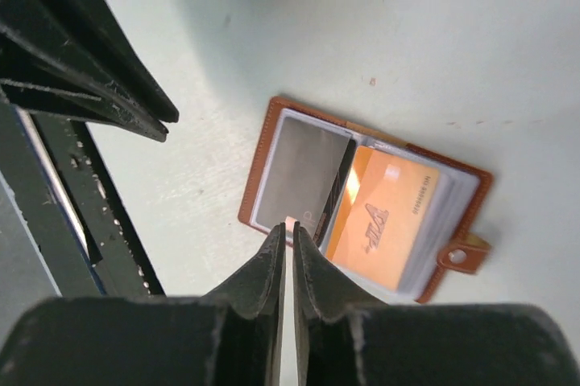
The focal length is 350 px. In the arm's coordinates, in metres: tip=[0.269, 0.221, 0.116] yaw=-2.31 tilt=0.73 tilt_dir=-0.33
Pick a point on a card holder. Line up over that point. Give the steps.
Card holder: pixel (461, 256)
Spot straight below the gripper: (336, 186)
Gap right in the image ≈ 0.082 m
Gap up in the image ≈ -0.038 m
Image right, in the arm's axes = (cos(yaw), sin(yaw)) = (cos(-2.31), sin(-2.31)) = (-0.674, -0.739)
Image up, in the arm's axes = (-sin(yaw), cos(yaw)) = (0.739, -0.674)
Move = gap right · image right + gap up · image up = 0.082 · (-0.674, -0.739) + (-0.038) · (0.739, -0.674) = (-0.083, -0.035) m
Target = tip + move = (0.269, 0.221) + (-0.083, -0.035) = (0.186, 0.186) m
Length of the move = √((-0.083)² + (-0.035)²) = 0.090 m
Lined up before moving (within 0.02 m)? 0.090 ≥ 0.02, so no
